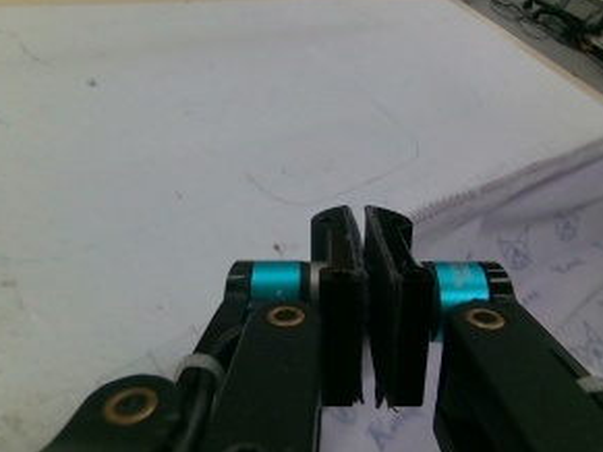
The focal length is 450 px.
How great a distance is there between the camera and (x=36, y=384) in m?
0.16

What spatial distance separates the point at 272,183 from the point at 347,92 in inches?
5.37

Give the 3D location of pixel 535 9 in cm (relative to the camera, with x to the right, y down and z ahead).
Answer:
(174.5, -161.5, 327.3)

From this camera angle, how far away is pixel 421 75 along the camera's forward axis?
1.369 ft

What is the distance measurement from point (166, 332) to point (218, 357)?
0.392ft

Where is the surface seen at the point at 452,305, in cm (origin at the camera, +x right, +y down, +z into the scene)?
(2.7, 1.4, 8.1)

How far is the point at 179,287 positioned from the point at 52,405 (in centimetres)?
6.3

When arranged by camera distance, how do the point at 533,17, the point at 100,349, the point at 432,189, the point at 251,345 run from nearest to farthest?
the point at 251,345
the point at 100,349
the point at 432,189
the point at 533,17

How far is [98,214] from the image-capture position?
0.690ft

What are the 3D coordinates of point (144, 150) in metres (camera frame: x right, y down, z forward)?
(-0.086, -0.041, 0.247)

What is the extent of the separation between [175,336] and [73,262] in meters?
0.05

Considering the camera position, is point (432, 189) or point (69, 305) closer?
point (69, 305)

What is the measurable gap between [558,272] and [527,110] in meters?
0.23

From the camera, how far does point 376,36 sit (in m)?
0.45

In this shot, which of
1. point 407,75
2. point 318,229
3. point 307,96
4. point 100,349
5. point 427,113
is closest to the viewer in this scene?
point 318,229

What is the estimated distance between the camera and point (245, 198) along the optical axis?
0.24m

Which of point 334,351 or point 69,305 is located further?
point 69,305

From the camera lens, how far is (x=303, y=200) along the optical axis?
10.12 inches

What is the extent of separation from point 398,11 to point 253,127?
327mm

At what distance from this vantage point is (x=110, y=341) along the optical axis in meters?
0.17

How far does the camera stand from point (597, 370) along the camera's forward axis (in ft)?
0.77

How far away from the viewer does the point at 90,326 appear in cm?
17.5

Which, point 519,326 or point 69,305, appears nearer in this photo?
point 519,326
